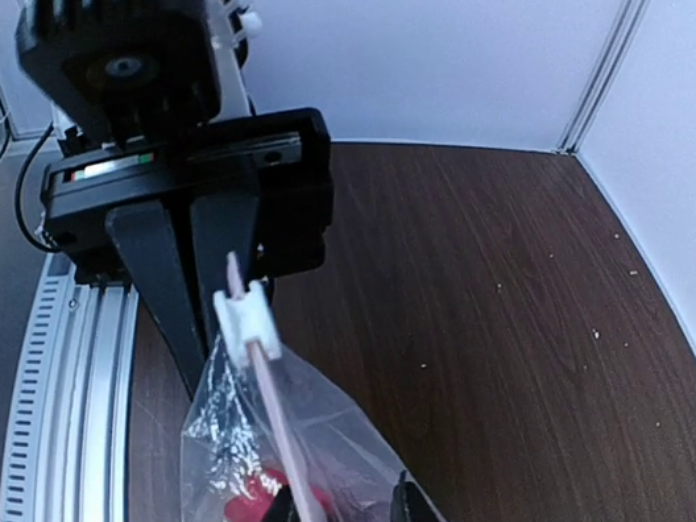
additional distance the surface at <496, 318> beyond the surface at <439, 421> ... 3.3 in
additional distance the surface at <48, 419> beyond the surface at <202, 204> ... 8.3 in
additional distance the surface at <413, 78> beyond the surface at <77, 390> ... 11.2 in
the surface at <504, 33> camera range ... 23.7 in
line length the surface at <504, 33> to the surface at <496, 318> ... 17.2 in
